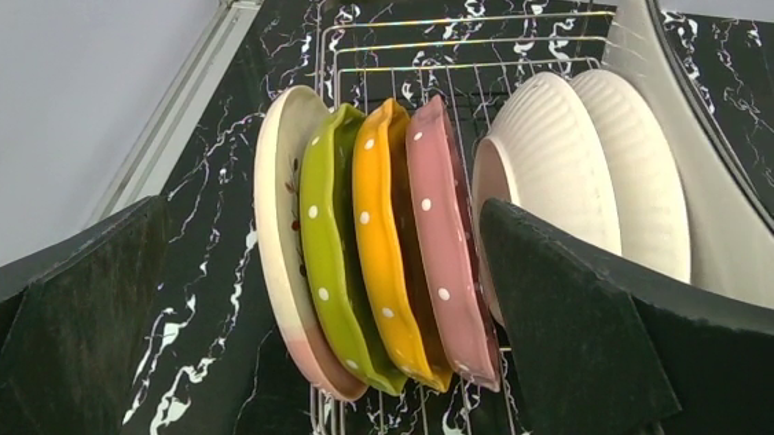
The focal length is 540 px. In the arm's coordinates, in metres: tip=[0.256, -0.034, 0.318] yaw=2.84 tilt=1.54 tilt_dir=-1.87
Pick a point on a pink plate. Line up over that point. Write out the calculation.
Pink plate: pixel (439, 192)
Where the gripper would land: (364, 433)
Gap right in the image: about 0.049 m
Gap up in the image: about 0.081 m
Image right, in the arm's axes = (cos(yaw), sin(yaw)) = (cos(2.84), sin(2.84)) = (-0.955, 0.297)
Image up, in the arm's axes = (-sin(yaw), cos(yaw)) = (-0.297, -0.955)
Move = gap right * image right + gap up * image up = 0.049 * (-0.955, 0.297) + 0.081 * (-0.297, -0.955) = (-0.071, -0.063) m
Goal = tip + move = (0.256, -0.034) + (-0.071, -0.063) = (0.185, -0.097) m
Distance to move = sqrt((-0.071)^2 + (-0.063)^2) = 0.095 m
Lined up already (within 0.02 m)? 0.095 >= 0.02, so no
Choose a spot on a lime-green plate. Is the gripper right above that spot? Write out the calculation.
Lime-green plate: pixel (344, 313)
Where the gripper would land: (364, 433)
Gap right in the image: about -0.005 m
Gap up in the image: about 0.029 m
Image right, in the arm's axes = (cos(yaw), sin(yaw)) = (cos(2.84), sin(2.84)) = (-0.955, 0.297)
Image up, in the arm's axes = (-sin(yaw), cos(yaw)) = (-0.297, -0.955)
Move = gap right * image right + gap up * image up = -0.005 * (-0.955, 0.297) + 0.029 * (-0.297, -0.955) = (-0.004, -0.029) m
Goal = tip + move = (0.256, -0.034) + (-0.004, -0.029) = (0.252, -0.063) m
Distance to move = sqrt((-0.004)^2 + (-0.029)^2) = 0.029 m
Lined up (within 0.02 m)? 0.029 >= 0.02, so no
